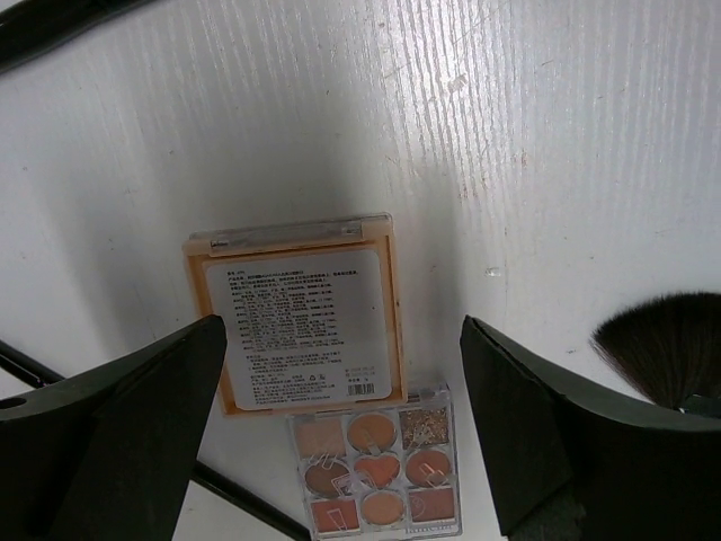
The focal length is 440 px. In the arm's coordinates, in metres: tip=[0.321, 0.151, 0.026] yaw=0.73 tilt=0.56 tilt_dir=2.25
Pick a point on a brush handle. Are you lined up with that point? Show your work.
Brush handle: pixel (36, 25)
Spot straight below the gripper: (342, 318)
Error right in the picture ≈ -0.089 m
Error up in the picture ≈ 0.092 m
Picture right, in the arm's axes = (cos(yaw), sin(yaw)) = (cos(0.73), sin(0.73)) = (0.745, 0.667)
Picture up, in the arm's axes = (-sin(yaw), cos(yaw)) = (-0.667, 0.745)
Move = error right × picture right + error up × picture up = -0.089 × (0.745, 0.667) + 0.092 × (-0.667, 0.745) = (-0.128, 0.009) m
Target = tip + move = (0.321, 0.151) + (-0.128, 0.009) = (0.193, 0.160) m
Distance to move = √((-0.128)² + 0.009²) = 0.128 m
Lined up (within 0.02 m)? 0.128 ≥ 0.02, so no
